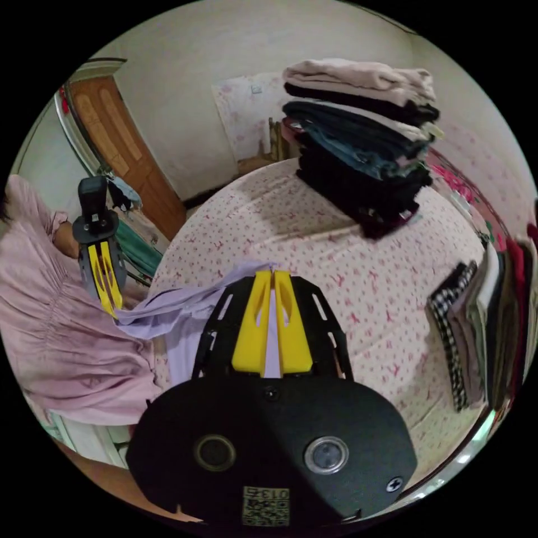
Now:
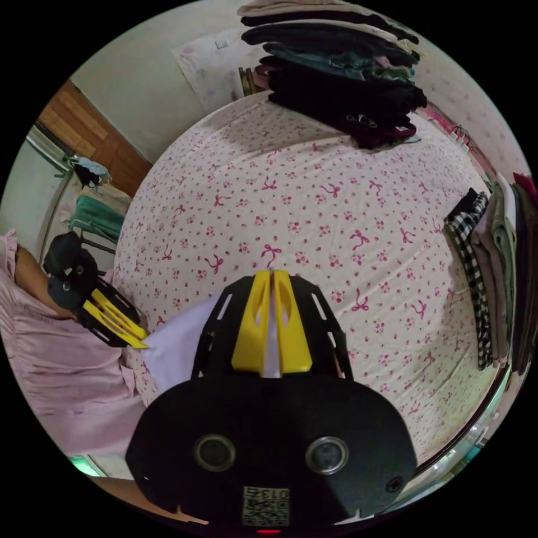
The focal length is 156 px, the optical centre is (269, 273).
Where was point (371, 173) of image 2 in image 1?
[371, 263]
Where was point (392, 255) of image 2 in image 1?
[376, 332]
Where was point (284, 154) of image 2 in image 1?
[306, 242]
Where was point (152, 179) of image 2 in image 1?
[190, 232]
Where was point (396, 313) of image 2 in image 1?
[374, 373]
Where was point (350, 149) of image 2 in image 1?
[358, 240]
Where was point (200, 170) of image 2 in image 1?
[236, 241]
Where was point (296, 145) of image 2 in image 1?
[315, 234]
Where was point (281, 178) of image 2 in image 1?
[301, 265]
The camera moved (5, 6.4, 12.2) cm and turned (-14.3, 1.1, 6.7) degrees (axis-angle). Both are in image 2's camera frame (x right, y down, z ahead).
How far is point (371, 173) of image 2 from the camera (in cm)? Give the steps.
In image 1: (371, 263)
Lens distortion: too large to triangulate
Depth: about 27.4 cm
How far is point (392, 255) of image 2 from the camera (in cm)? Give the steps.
In image 1: (376, 332)
Lens distortion: too large to triangulate
Depth: about 23.7 cm
